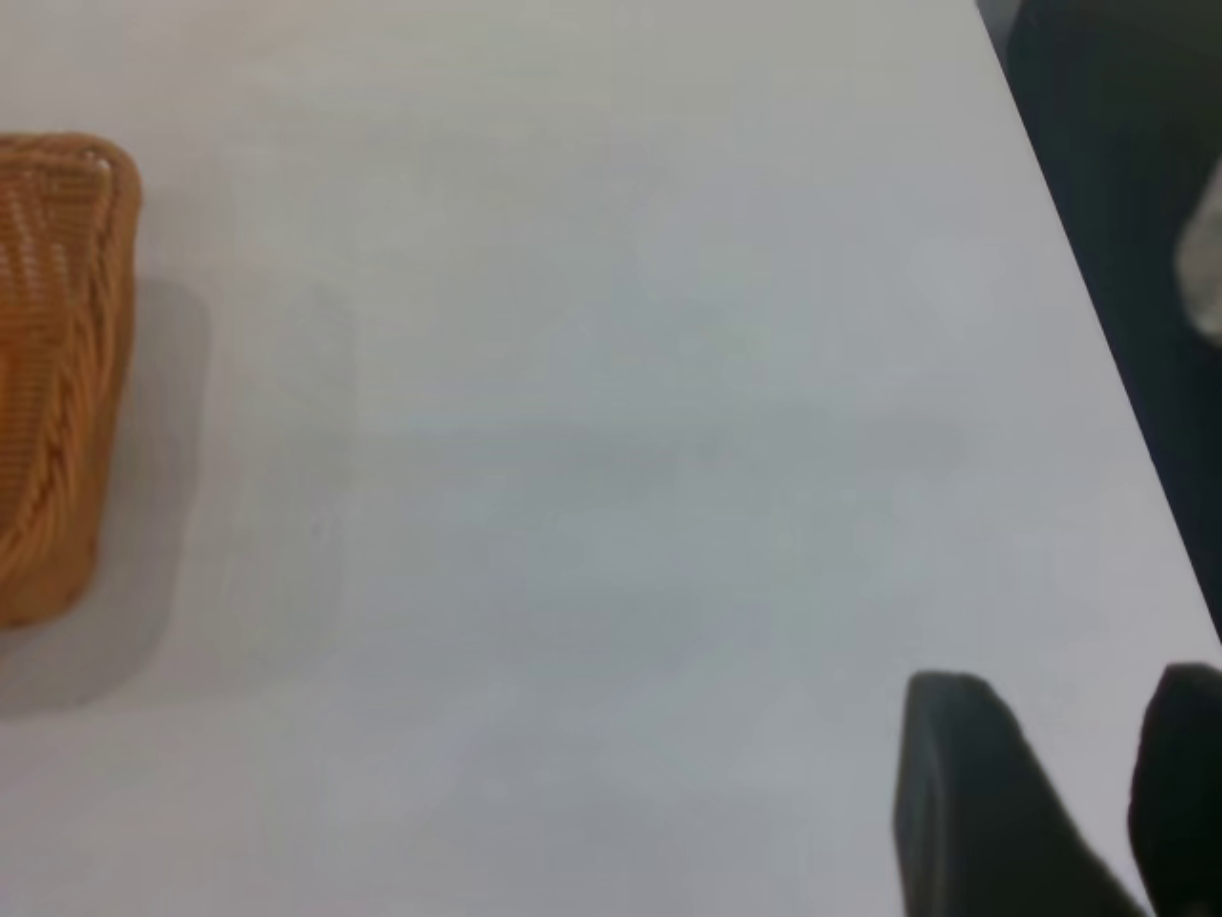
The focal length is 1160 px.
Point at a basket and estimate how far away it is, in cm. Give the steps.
Location: (69, 186)
Edge pixels: (70, 134), (70, 604)
Size in pixels = 604 - 134 = 470 px
Actual size ~ 17.9 cm
Depth = focal length * actual size / size in pixels = 1160 * 17.9 / 470 = 44.2 cm
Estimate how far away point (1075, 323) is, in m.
0.543
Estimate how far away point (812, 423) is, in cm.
50.6
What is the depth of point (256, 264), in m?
0.537
